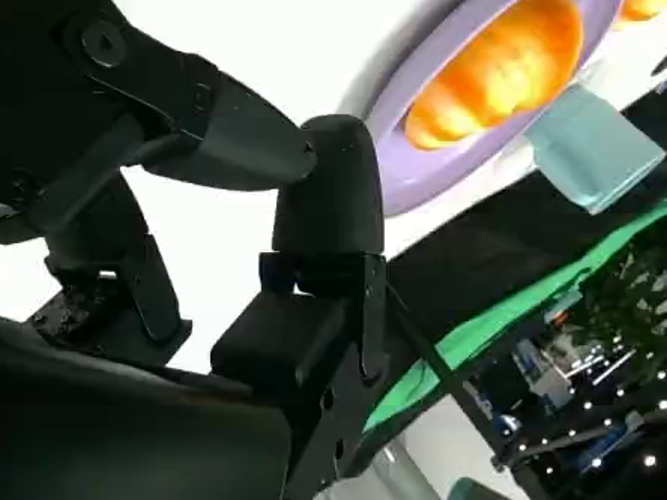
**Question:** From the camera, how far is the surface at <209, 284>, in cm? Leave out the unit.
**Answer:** 37.1

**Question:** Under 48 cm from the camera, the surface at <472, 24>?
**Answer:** Yes.

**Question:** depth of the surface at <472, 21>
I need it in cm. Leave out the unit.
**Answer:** 26.4

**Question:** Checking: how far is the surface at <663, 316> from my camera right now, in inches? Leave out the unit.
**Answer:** 159.6

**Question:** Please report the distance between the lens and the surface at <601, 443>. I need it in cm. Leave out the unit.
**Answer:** 494.4

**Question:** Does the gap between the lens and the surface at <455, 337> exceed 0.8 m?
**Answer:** Yes.

